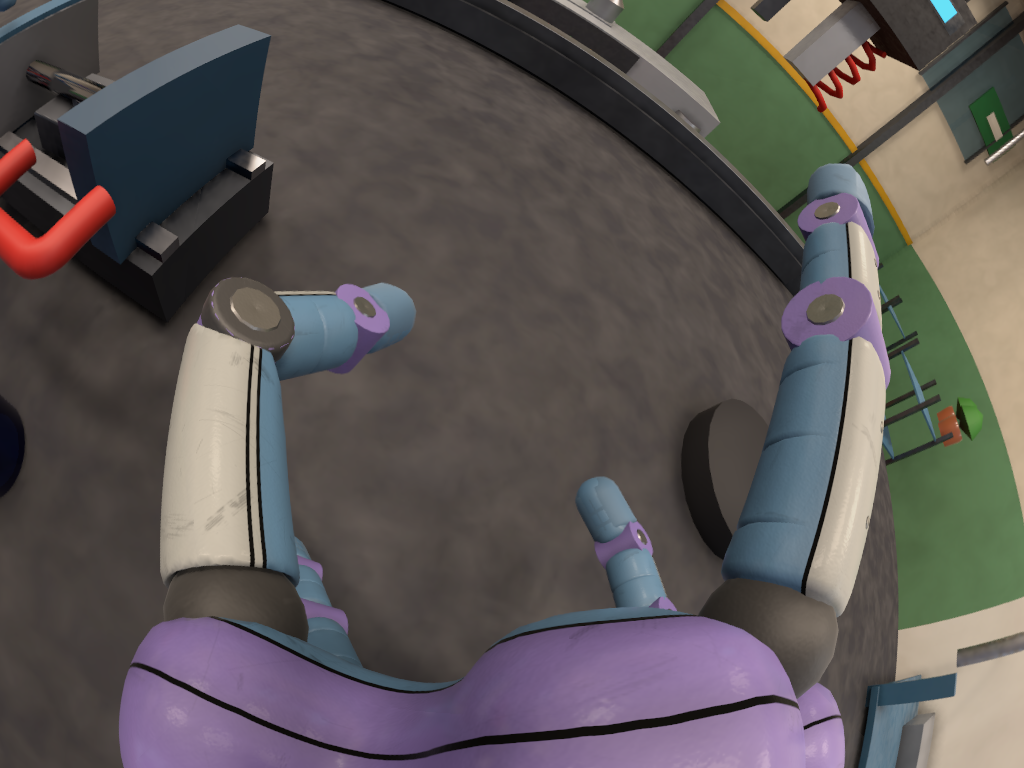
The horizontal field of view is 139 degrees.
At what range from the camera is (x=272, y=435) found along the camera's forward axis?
0.213 ft

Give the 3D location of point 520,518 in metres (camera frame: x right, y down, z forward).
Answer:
(0.006, 0.093, 0.283)

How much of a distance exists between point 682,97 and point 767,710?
232.7 centimetres

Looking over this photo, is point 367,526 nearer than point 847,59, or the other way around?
point 367,526

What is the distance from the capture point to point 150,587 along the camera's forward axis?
0.493 ft

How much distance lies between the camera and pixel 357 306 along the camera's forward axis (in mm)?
114

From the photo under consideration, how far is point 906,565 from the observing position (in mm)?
2371

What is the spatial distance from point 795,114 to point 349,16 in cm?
472.0

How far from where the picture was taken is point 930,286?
3.10 m

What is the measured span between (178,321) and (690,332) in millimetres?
527

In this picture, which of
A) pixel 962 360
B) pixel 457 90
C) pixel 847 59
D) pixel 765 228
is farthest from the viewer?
pixel 962 360

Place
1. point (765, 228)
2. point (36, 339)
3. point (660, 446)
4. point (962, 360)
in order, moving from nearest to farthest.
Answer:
point (36, 339) < point (660, 446) < point (765, 228) < point (962, 360)

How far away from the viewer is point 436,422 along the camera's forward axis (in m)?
0.28

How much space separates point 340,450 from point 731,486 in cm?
33.0

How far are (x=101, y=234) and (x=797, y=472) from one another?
29.1 centimetres

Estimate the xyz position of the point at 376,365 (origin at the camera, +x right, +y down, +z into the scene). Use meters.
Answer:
(-0.092, -0.013, 0.277)

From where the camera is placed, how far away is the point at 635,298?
464 millimetres

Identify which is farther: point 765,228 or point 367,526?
point 765,228

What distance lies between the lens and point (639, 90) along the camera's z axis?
0.61 m

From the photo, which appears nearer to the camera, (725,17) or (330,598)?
(330,598)

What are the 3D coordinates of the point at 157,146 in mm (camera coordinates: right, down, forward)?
(-181, -121, 137)

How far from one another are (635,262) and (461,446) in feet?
1.14

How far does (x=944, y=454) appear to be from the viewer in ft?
8.03
